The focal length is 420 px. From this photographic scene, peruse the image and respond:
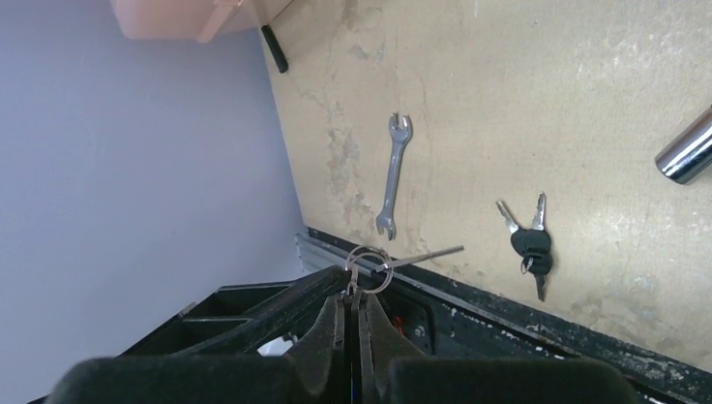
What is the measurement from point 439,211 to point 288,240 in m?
0.425

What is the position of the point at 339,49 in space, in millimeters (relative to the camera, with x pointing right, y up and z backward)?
(-21, 187, -525)

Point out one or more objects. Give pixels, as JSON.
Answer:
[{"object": "key ring", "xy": [368, 267]}]

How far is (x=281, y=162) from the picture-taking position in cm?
78.1

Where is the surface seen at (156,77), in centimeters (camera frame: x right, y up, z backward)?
(-31.5, 19.5, -66.6)

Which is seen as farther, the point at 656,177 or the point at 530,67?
the point at 530,67

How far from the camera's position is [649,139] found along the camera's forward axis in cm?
25.8

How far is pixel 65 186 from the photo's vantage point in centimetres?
62.0

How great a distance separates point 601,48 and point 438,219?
0.231m

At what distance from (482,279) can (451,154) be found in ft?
0.429

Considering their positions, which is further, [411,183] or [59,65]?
[59,65]

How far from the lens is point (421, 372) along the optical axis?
0.109 ft

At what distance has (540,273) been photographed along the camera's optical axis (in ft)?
1.143

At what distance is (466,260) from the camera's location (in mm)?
435

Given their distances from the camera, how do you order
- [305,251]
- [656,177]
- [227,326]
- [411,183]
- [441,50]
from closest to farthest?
[227,326], [656,177], [441,50], [411,183], [305,251]

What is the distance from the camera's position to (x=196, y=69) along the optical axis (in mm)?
694

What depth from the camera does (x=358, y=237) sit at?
625 mm

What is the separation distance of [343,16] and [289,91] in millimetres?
205
